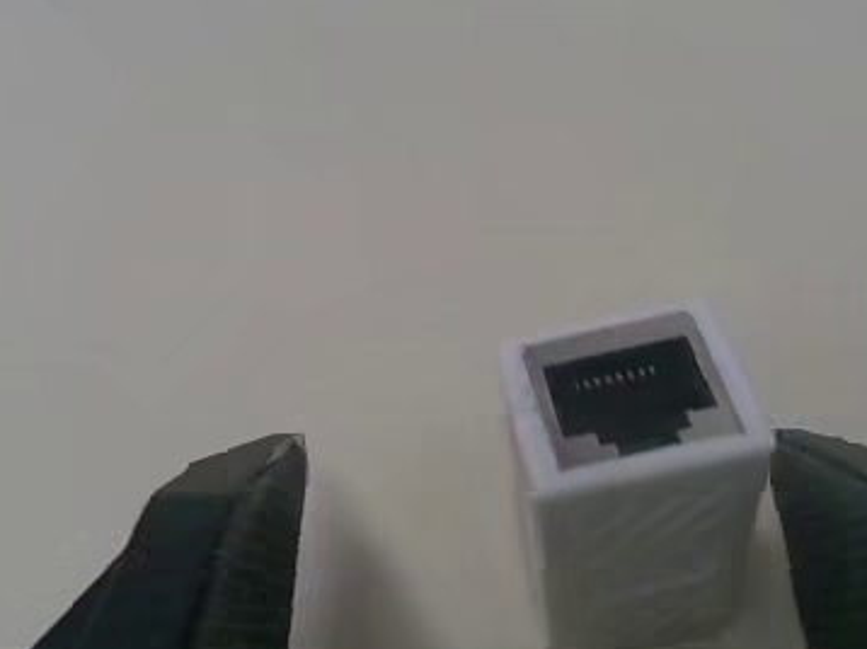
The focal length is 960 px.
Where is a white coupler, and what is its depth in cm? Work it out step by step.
Location: (635, 475)
Edge pixels: (525, 503), (768, 459)
Span in pixels = sqrt((768 - 525)^2 + (503 - 459)^2) = 247 px
True span ≈ 2.2 cm
Distance = focal length * true span / span in pixels = 960 * 2.2 / 247 = 8.6 cm
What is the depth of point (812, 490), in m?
0.091
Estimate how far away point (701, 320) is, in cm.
9.4
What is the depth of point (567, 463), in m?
0.087
